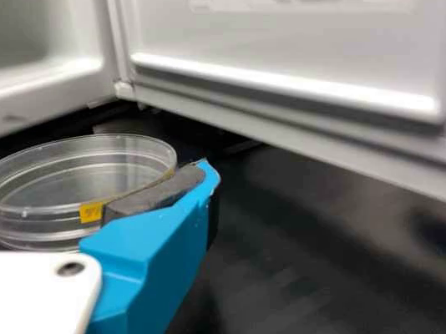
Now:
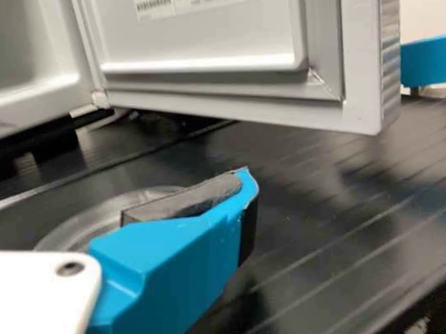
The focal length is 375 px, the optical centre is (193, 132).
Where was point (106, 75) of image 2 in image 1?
[137, 67]
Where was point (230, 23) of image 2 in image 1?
[331, 38]
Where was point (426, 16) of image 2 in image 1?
out of view
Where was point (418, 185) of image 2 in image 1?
out of view
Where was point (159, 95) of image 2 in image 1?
[205, 104]
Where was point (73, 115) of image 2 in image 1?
[90, 106]
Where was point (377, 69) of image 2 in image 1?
out of view
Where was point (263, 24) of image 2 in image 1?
[388, 49]
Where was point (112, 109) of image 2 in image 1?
[135, 103]
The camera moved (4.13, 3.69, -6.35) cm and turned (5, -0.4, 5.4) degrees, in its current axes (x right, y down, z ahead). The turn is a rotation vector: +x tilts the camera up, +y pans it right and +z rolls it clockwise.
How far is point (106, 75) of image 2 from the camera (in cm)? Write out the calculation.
Same point in image 1: (137, 67)
Lens distortion: small
Corrected for the turn = (137, 67) rotated by (-5, 0.4, -5.4) degrees = (136, 106)
Parallax in y = 106 - 75 = 31 px
Pixels from centre = 106 - 132 = -26 px
Depth = (focal length × move down - pixels from centre × move ahead) / parallax = (375 × 3.69 - (-26) × (-6.35)) / 31 = (1383.75 - 165.1) / 31 = 1218.65 / 31 = 39.3 cm
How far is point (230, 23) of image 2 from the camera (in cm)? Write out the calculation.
Same point in image 1: (331, 38)
Lens distortion: small
Corrected for the turn = (331, 38) rotated by (-5, 0.4, -5.4) degrees = (324, 60)
Parallax in x = 324 - 230 = 94 px
Pixels from centre = 324 - 193 = 131 px
Depth = (focal length × move right - pixels from centre × move ahead) / parallax = (375 × 4.13 - 131 × (-6.35)) / 94 = (1548.75 - (-831.85)) / 94 = 2380.6 / 94 = 25.3 cm
